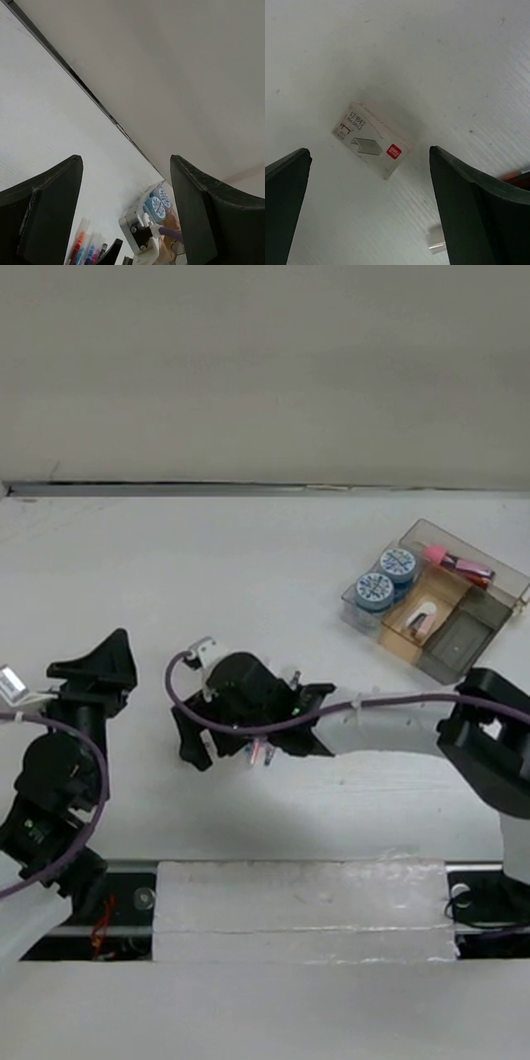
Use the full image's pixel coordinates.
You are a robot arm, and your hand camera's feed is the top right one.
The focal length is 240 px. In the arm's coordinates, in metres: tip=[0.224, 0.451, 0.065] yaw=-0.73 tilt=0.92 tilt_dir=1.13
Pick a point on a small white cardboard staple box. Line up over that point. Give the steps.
Small white cardboard staple box: pixel (370, 138)
Where the gripper would land: (378, 149)
Error right in the picture ≈ -0.006 m
Error up in the picture ≈ 0.007 m
Picture right, in the arm's axes = (cos(yaw), sin(yaw)) = (cos(-0.73), sin(-0.73)) = (0.745, -0.667)
Picture up, in the arm's axes = (-sin(yaw), cos(yaw)) = (0.667, 0.745)
Move = error right * picture right + error up * picture up = -0.006 * (0.745, -0.667) + 0.007 * (0.667, 0.745) = (0.000, 0.009) m
Goal = tip + move = (0.224, 0.451) + (0.000, 0.009) = (0.224, 0.460) m
Length of the move = sqrt(0.000^2 + 0.009^2) = 0.009 m
Already lined up (within 0.02 m)? 0.009 < 0.02, so yes
